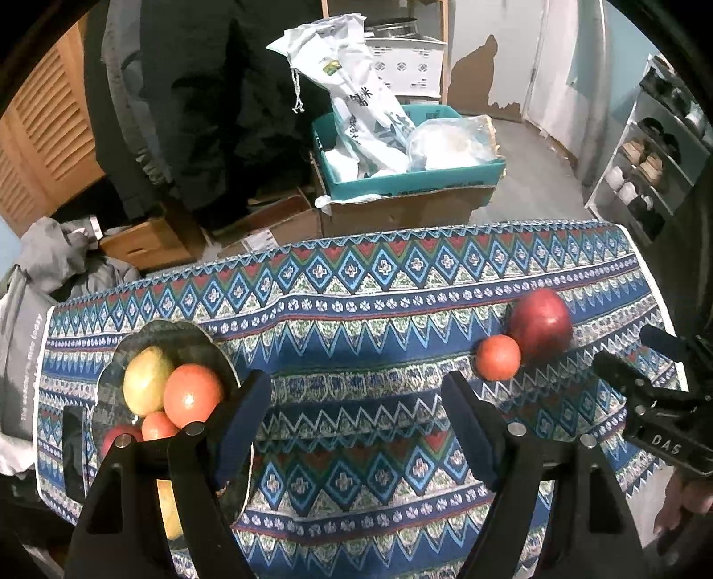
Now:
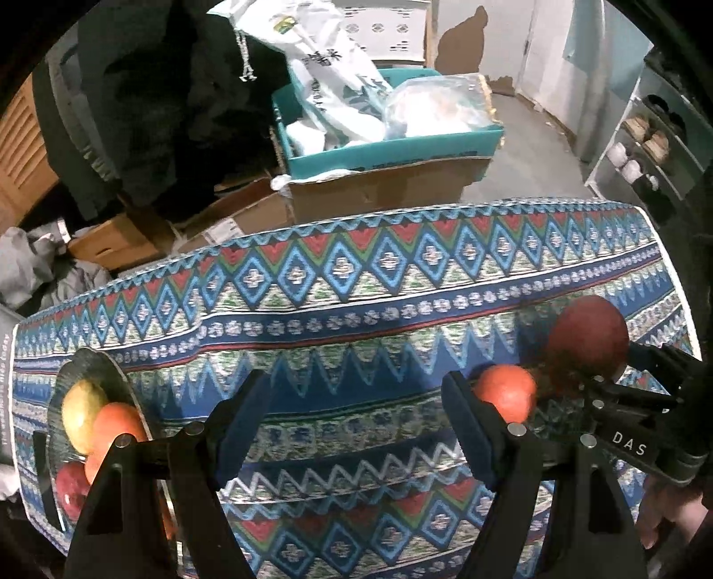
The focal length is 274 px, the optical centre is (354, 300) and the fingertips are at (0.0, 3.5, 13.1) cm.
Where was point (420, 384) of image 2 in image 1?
[439, 349]
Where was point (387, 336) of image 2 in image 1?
[416, 315]
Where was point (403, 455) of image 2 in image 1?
[429, 400]
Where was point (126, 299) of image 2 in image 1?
[196, 284]
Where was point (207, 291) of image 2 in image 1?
[283, 278]
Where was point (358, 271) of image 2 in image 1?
[395, 270]
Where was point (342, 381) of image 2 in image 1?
[384, 344]
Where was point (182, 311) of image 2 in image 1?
[254, 295]
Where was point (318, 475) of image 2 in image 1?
[366, 413]
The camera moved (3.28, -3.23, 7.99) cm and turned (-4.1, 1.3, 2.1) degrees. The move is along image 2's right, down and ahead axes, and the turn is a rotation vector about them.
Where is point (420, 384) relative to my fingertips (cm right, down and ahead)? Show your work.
In image 1: (439, 349)
Lens distortion: small
Corrected for the turn = (439, 349) rotated by (4.1, -1.3, -2.1) degrees = (433, 326)
Parallax in y = 326 - 384 = -58 px
Pixels from centre = 326 - 300 = 26 px
Depth = (focal length * move down - pixels from centre * move ahead) / parallax = (274 * (-3.23) - 26 * 7.99) / (-58) = (-885.02 - 207.74) / (-58) = -1092.76 / (-58) = 18.8 cm
Right of the camera: about 4.7 cm
Down from the camera: about 6.1 cm
Offset = (right, down, depth) - fingertips = (4.7, 6.1, 18.8) - (0.0, 3.5, 13.1) = (4.7, 2.6, 5.7) cm
If I closed now, would that point be between the fingertips? no
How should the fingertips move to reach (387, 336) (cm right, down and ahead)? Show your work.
In image 1: (416, 315)
Lens distortion: small
Corrected for the turn = (416, 315) rotated by (4.1, -1.3, -2.1) degrees = (410, 293)
Parallax in y = 293 - 336 = -43 px
Pixels from centre = 293 - 300 = -7 px
Depth = (focal length * move down - pixels from centre * move ahead) / parallax = (274 * (-3.23) - (-7) * 7.99) / (-43) = (-885.02 - (-55.93)) / (-43) = -829.09 / (-43) = 19.3 cm
Right of the camera = (x - centre x) * depth / focal length = (387 - 354) * 19.3 / 274 = 2.3 cm
Down from the camera = (y - centre y) * depth / focal length = (336 - 300) * 19.3 / 274 = 2.5 cm
Offset = (right, down, depth) - fingertips = (2.3, 2.5, 19.3) - (0.0, 3.5, 13.1) = (2.3, -1.0, 6.2) cm
If I closed now, would that point be between the fingertips? no
